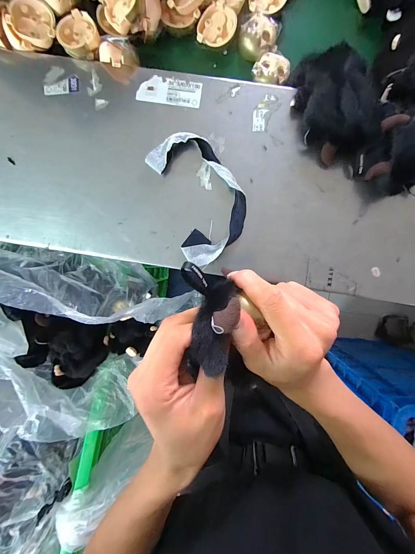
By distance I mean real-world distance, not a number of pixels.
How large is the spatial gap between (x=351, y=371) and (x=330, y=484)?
497 mm

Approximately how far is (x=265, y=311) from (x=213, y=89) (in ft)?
0.93

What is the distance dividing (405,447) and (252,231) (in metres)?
0.30

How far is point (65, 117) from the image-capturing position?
319 millimetres

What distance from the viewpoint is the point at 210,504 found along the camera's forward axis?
0.32m

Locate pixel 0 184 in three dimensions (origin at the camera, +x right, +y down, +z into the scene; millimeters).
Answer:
(-253, -114, 321)

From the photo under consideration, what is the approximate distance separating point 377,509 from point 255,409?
16.9 centimetres

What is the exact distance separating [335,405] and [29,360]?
0.52 metres

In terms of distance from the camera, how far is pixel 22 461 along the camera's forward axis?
549mm

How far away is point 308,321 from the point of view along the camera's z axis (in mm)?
200

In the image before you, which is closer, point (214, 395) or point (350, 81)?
point (214, 395)

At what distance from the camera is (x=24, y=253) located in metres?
0.42

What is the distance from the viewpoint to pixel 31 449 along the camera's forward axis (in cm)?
55.3

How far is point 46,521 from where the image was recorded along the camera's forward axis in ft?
1.79

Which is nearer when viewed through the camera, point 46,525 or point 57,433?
point 57,433

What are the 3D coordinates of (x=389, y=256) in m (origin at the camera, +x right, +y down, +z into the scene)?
(0.223, -0.026, 0.306)

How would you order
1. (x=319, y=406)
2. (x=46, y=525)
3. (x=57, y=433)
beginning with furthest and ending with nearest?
1. (x=46, y=525)
2. (x=57, y=433)
3. (x=319, y=406)

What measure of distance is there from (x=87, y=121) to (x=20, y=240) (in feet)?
0.56

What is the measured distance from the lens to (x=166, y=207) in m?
0.32

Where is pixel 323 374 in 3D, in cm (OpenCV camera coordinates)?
(11.6, 9.7, 25.9)

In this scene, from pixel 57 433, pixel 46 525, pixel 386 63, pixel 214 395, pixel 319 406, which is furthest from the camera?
pixel 46 525

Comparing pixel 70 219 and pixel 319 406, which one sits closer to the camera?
pixel 319 406

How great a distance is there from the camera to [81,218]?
327mm
